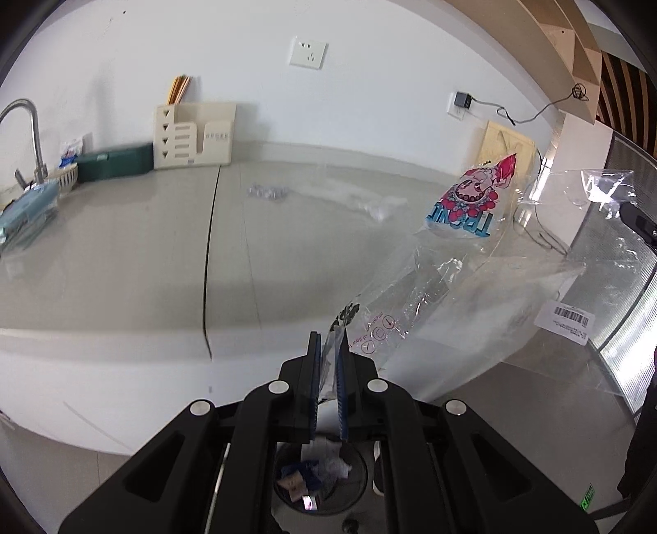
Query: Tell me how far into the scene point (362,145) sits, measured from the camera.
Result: Approximately 74.9 cm.
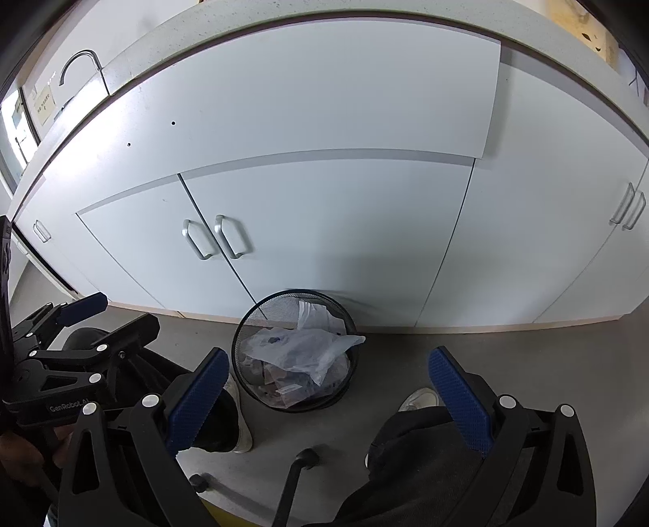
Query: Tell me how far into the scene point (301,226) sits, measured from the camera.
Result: Approximately 38.0 cm.
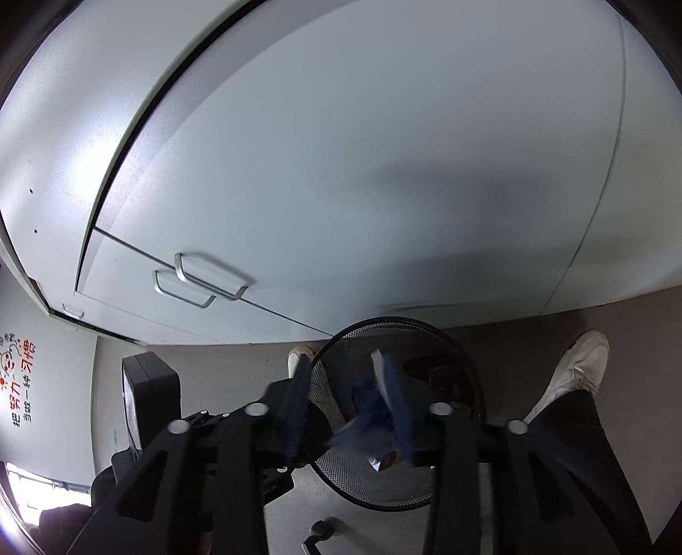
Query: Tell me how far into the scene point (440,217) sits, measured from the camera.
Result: Approximately 17.8 cm.
